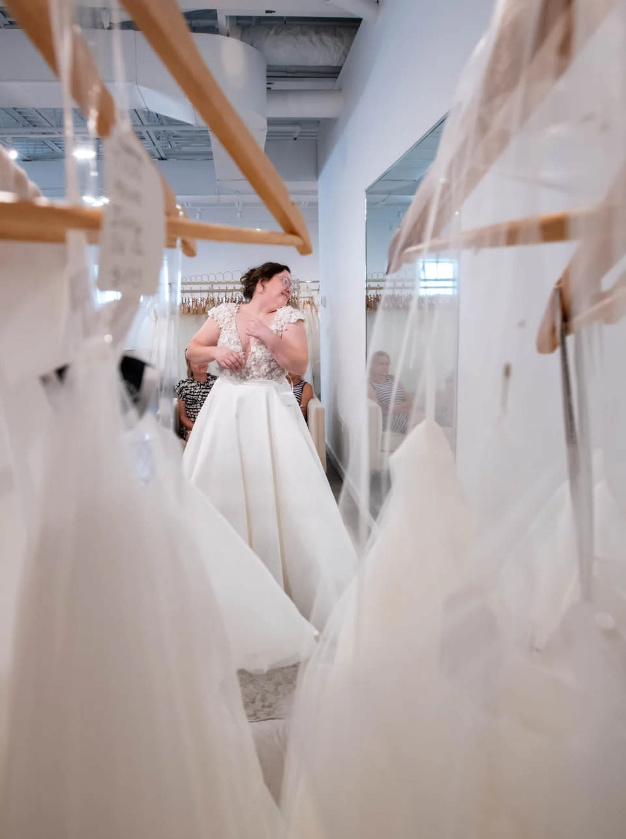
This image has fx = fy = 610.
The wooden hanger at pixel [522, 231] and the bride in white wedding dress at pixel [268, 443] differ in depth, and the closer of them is the wooden hanger.
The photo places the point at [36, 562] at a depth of 29.3 inches.
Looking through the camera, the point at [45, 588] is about 29.3 inches away.
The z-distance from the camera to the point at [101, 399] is 30.3 inches.
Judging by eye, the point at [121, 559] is 30.2 inches from the camera.
